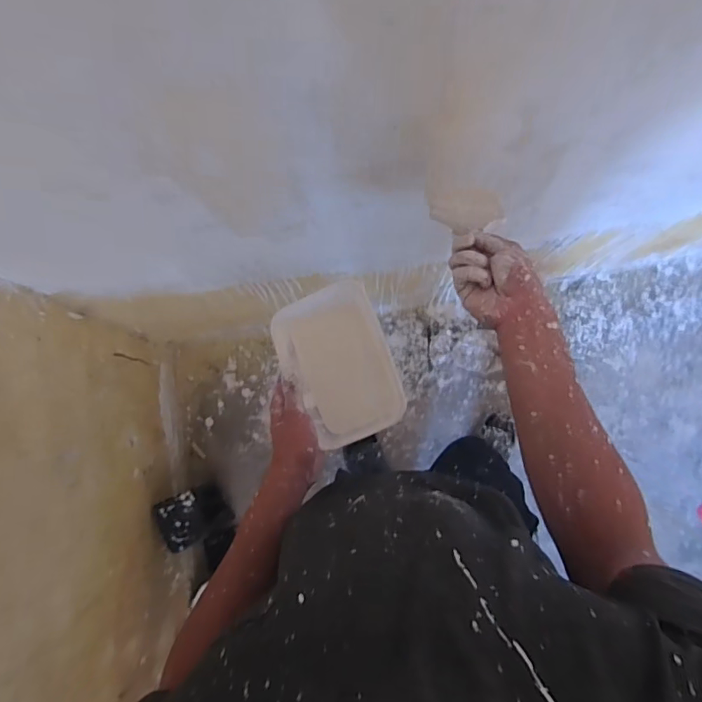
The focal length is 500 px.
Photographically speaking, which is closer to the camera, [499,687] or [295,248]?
[499,687]

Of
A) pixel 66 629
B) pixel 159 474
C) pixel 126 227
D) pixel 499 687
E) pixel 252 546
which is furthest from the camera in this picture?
pixel 159 474

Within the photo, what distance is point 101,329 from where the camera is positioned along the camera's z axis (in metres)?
1.079

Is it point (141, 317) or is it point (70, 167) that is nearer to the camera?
point (70, 167)

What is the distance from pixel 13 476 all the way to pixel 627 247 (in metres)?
1.330

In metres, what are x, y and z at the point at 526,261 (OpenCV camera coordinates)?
(0.176, -0.090, 0.508)

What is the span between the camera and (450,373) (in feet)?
4.798

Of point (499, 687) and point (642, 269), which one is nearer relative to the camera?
point (499, 687)

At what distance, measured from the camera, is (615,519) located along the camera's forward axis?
16.70 inches

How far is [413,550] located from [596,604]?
0.114 meters

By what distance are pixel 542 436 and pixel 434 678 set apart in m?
0.299

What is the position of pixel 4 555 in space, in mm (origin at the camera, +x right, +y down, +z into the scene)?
(-494, 291, 685)

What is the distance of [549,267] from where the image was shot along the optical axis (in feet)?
4.415

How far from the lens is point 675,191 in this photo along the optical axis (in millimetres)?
923

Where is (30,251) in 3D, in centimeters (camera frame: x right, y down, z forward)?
(-54.4, -16.7, 83.1)

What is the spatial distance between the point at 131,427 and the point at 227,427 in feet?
1.142

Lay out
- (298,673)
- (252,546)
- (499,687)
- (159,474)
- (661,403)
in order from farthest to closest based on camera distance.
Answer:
(661,403), (159,474), (252,546), (298,673), (499,687)

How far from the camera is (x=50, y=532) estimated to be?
79.4 cm

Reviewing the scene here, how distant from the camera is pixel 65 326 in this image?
3.104ft

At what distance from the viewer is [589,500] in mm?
437

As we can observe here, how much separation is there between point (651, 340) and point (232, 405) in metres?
1.226

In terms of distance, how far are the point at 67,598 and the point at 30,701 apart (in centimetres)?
15.3

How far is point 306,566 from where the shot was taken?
335 mm
